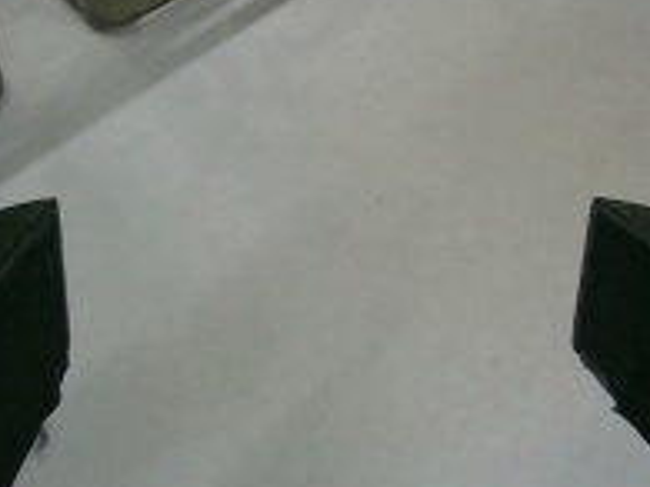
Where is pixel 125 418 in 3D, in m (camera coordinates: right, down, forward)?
(-0.050, 0.044, 0.181)

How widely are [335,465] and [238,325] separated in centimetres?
4.4

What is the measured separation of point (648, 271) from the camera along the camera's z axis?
0.09 m

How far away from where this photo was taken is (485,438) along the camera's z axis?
0.20 m

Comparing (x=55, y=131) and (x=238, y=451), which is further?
(x=55, y=131)

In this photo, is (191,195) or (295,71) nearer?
(191,195)

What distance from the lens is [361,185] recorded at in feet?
0.73

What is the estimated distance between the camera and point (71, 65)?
22.6 cm

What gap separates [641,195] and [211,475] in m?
0.16

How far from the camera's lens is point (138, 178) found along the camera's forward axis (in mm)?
212

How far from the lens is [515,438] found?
19.7 cm

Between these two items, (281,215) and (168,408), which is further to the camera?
(281,215)

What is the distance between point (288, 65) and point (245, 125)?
3.0cm

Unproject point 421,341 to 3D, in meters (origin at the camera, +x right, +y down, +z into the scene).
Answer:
(0.026, 0.027, 0.204)

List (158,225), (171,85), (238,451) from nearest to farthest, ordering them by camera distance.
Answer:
(238,451) < (158,225) < (171,85)

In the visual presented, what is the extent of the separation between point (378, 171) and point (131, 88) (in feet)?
0.27

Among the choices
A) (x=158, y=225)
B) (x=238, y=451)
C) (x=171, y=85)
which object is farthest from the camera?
(x=171, y=85)

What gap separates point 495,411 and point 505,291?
0.04m

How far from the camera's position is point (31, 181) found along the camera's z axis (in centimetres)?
20.6

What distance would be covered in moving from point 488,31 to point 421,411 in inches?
5.57

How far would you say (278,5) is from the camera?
0.827 ft

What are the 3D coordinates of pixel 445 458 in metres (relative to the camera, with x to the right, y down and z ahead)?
(0.030, 0.054, 0.191)

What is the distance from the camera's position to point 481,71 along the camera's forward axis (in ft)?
0.83
